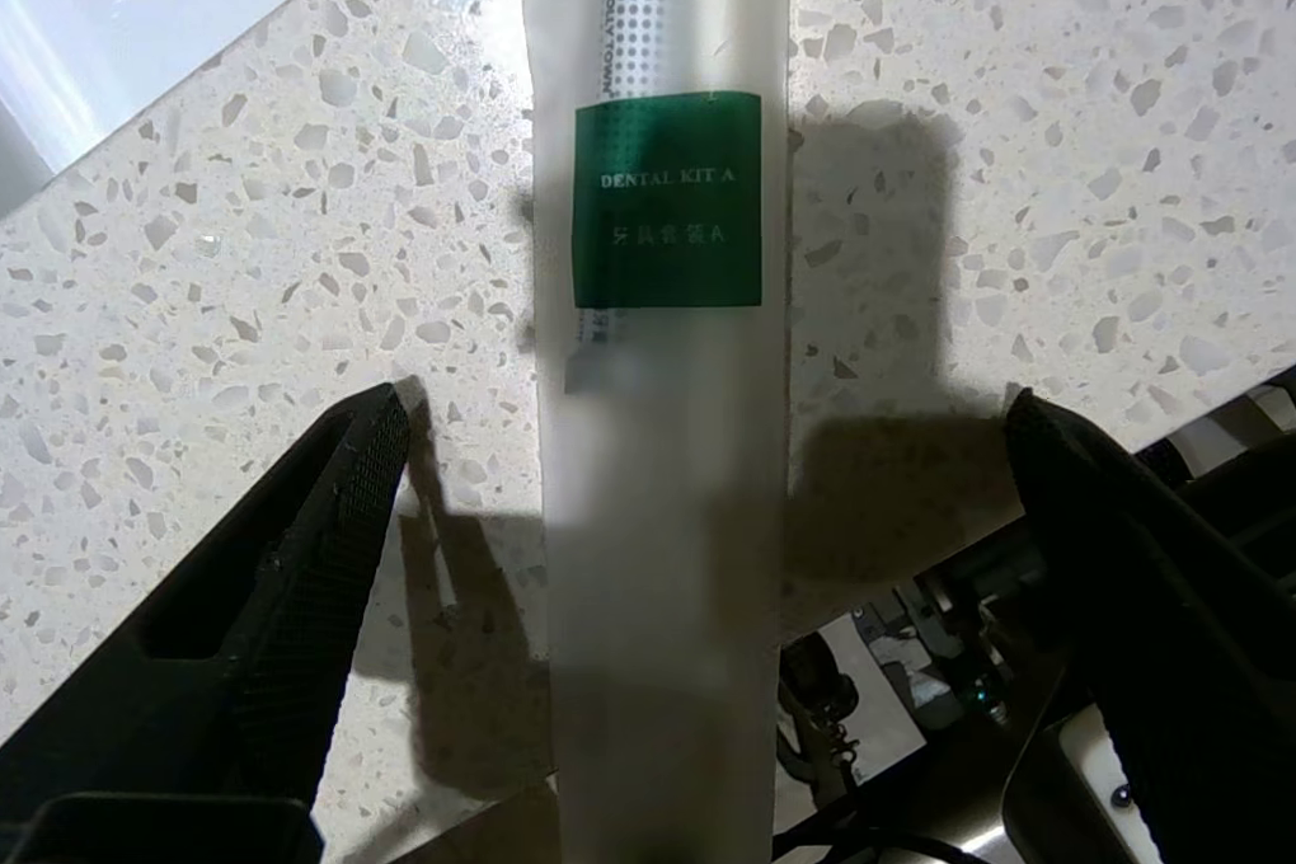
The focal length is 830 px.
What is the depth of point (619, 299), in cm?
11.6
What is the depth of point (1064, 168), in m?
0.12
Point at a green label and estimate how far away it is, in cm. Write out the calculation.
Position in the image: (666, 159)
Opposite edges: (664, 96), (667, 307)
Size in the image = sqrt((667 - 664)^2 + (307 - 96)^2) = 211 px
Real size ≈ 2.8 cm
Distance from the camera = focal length * real size / size in the image = 830 * 2.8 / 211 = 11.0 cm
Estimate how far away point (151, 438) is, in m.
0.14
